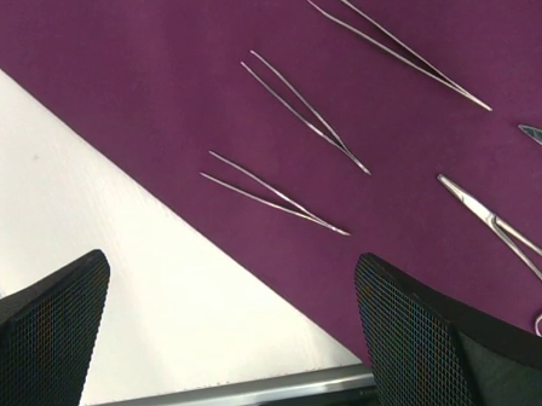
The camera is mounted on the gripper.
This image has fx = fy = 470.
### need to line the fingers up with the purple cloth near [125, 11], which way, left or right?
Left.

### Tell me how much farther the gripper must advance to line up with the purple cloth near [125, 11].
18.4 cm.

### What is the separation between the fingertips and the scissors near [496, 224]?
21.0 cm.

### What side-to-side motion aligns the claw with the tweezers near [305, 214]?
Right by 4.6 cm.

### How far ahead along the tool axis is the tweezers near [305, 214] from the TCP?
10.7 cm.

